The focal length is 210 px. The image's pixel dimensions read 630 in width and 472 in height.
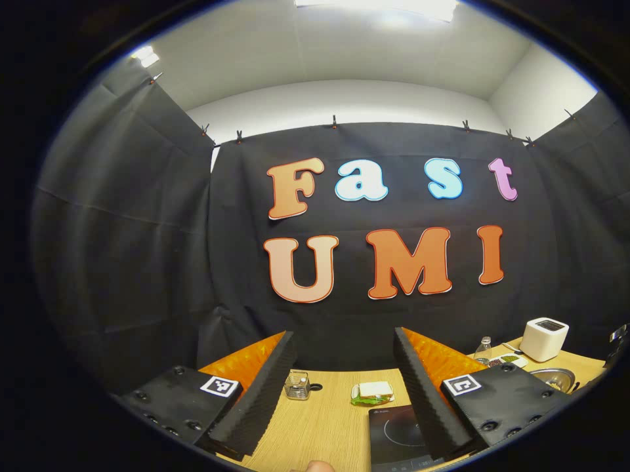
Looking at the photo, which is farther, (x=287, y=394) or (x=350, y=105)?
(x=350, y=105)

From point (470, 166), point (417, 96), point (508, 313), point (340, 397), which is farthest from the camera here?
point (417, 96)

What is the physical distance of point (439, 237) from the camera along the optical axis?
77.7 cm

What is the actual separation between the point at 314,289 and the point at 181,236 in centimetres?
62.5

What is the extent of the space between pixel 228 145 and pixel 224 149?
36 mm

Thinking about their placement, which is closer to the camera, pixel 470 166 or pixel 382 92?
pixel 470 166

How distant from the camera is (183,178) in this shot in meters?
0.79

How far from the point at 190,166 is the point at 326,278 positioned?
0.89 meters

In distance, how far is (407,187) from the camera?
869mm

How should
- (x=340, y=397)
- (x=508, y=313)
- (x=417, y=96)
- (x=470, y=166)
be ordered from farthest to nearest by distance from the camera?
(x=417, y=96)
(x=470, y=166)
(x=508, y=313)
(x=340, y=397)

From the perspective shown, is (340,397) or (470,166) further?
(470,166)

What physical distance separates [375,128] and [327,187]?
50.8cm

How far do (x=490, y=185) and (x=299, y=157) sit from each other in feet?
3.38

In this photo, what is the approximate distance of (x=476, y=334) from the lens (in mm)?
656

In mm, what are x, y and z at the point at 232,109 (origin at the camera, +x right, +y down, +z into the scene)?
(-1070, -1746, 1997)

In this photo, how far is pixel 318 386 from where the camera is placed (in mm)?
570

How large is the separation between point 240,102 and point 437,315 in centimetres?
301.5

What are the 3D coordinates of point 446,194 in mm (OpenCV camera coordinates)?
(603, -225, 816)

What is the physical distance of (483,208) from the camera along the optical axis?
0.76 m

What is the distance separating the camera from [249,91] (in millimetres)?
2035

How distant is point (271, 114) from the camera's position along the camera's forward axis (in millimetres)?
1868

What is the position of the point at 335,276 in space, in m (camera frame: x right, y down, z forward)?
(0.080, 0.191, 0.842)

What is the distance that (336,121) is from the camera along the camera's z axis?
1064 millimetres
